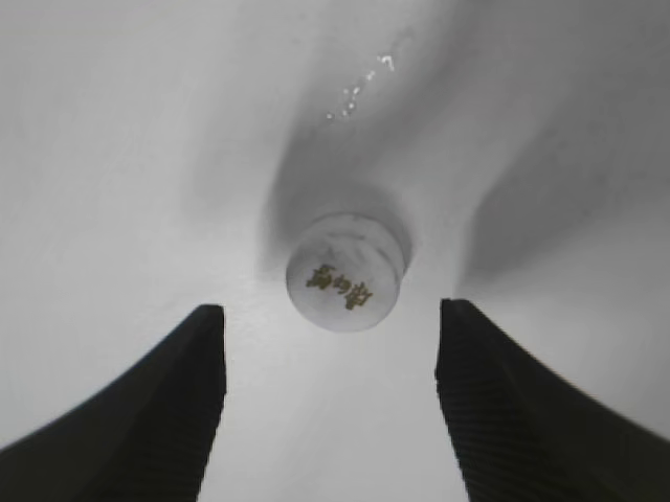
The white cap at x=345, y=270 has a depth from the camera of 124mm.
The photo places pixel x=305, y=173 at a depth of 128mm.
Pixel x=216, y=237 is at a depth of 140mm.
The distance from the camera to pixel x=541, y=410 is 76mm.
